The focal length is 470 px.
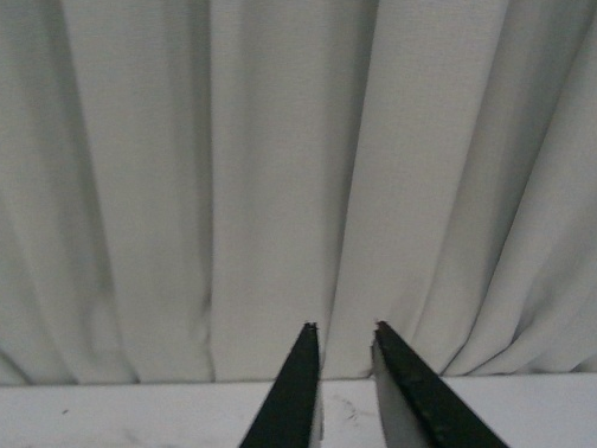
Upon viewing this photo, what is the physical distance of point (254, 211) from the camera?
0.31 metres

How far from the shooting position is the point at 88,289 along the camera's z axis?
1.135ft

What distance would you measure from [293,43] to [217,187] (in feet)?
0.33

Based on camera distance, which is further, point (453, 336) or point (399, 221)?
point (453, 336)

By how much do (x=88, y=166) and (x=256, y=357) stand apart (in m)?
0.21

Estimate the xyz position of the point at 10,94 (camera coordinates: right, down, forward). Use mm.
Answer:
(-157, -71, 251)

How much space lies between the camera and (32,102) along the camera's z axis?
25.9cm

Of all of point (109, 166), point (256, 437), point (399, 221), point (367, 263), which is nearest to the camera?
point (256, 437)

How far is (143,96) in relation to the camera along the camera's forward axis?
0.858 feet

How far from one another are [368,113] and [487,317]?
0.694ft

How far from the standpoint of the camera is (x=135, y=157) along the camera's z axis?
0.923ft

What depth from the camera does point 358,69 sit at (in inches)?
10.66

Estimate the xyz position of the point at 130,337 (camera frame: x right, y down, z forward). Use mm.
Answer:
(-136, 92, 379)

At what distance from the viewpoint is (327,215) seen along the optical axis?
1.062 feet

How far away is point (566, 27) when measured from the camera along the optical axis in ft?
0.87

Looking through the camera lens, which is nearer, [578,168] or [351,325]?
[578,168]

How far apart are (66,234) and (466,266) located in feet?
0.94

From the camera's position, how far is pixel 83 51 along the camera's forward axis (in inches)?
9.57

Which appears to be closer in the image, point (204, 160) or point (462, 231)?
point (204, 160)

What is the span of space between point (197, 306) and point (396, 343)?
0.29m

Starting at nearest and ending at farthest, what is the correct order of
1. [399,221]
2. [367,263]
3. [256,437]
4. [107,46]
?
1. [256,437]
2. [107,46]
3. [399,221]
4. [367,263]

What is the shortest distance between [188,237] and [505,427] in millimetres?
312

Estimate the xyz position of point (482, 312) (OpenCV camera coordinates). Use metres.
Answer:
(0.150, 0.072, 0.386)
